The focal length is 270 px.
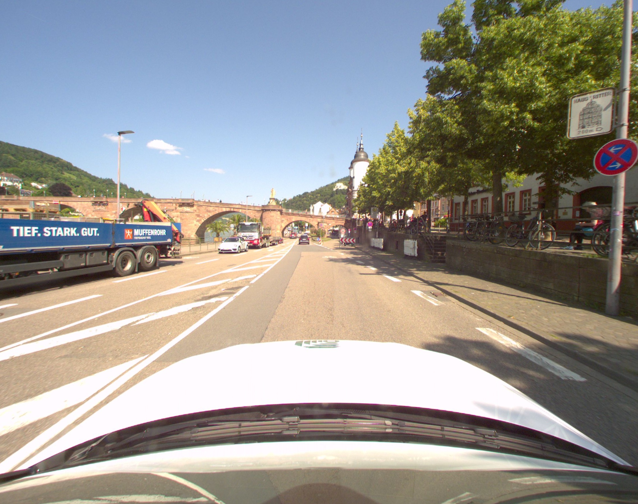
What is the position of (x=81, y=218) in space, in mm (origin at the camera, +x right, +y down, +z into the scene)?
(-8752, -1220, 9817)

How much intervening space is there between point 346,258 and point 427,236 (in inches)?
194

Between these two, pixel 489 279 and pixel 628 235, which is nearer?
pixel 628 235

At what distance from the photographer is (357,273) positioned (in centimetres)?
1035

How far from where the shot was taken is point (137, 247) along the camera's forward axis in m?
11.6

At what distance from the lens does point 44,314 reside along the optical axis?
543 centimetres

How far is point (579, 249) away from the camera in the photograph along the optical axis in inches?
270

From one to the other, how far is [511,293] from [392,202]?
56.9 ft

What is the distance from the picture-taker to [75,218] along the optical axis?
410 inches

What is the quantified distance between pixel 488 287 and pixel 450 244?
5.01 m

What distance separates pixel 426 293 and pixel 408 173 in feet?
38.9

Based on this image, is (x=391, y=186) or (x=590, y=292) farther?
(x=391, y=186)

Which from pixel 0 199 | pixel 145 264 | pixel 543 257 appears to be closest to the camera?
pixel 543 257

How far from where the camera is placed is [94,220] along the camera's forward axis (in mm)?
10284

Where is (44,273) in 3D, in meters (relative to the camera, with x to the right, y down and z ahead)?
(-7.79, 0.59, 7.64)

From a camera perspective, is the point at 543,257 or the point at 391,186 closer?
the point at 543,257

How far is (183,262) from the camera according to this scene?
50.7ft

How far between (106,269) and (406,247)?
584 inches

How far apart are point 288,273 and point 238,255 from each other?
10902 mm

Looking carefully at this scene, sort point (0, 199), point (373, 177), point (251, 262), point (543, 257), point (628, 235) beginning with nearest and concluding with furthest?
point (628, 235) → point (543, 257) → point (0, 199) → point (251, 262) → point (373, 177)

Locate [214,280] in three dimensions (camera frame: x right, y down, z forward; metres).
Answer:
(-3.51, 0.93, 9.16)

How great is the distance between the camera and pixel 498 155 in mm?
8546

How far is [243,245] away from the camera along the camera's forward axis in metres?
25.6
